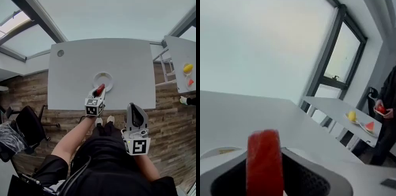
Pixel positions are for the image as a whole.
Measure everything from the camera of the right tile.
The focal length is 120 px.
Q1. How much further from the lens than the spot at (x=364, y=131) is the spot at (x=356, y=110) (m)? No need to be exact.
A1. Roughly 0.5 meters.

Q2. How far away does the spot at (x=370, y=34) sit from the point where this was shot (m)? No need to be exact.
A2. Estimated at 1.6 meters.

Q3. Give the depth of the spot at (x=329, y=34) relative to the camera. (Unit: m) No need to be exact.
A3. It's about 1.2 meters away.

